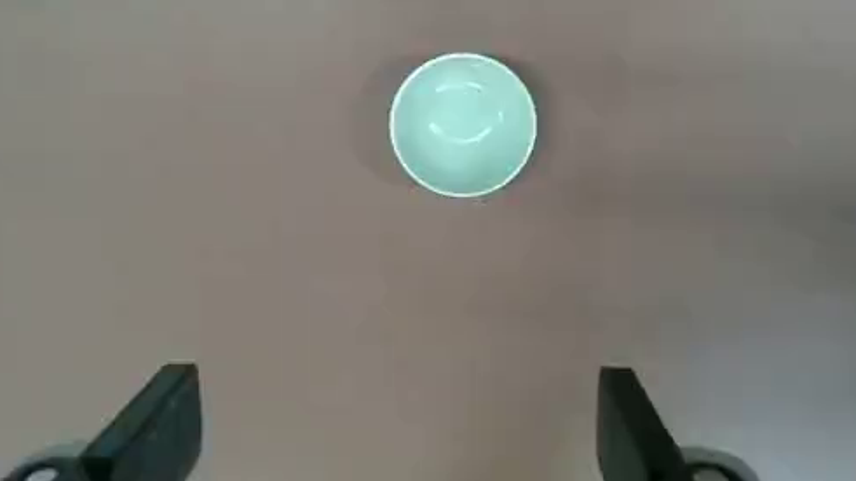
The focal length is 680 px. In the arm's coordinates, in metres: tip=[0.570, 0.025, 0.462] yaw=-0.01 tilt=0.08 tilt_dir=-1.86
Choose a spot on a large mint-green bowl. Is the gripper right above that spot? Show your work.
Large mint-green bowl: pixel (461, 114)
Where the gripper would land: (448, 116)
Error right in the picture ≈ 0.010 m
Error up in the picture ≈ 0.002 m
Picture right, in the arm's axes = (cos(yaw), sin(yaw)) = (cos(-0.01), sin(-0.01)) = (1.000, -0.010)
Picture up, in the arm's axes = (-sin(yaw), cos(yaw)) = (0.010, 1.000)
Move = error right × picture right + error up × picture up = 0.010 × (1.000, -0.010) + 0.002 × (0.010, 1.000) = (0.010, 0.002) m
Target = tip + move = (0.570, 0.025) + (0.010, 0.002) = (0.580, 0.027) m
Length of the move = √(0.010² + 0.002²) = 0.010 m
Lined up (within 0.02 m)? 0.010 < 0.02, so yes
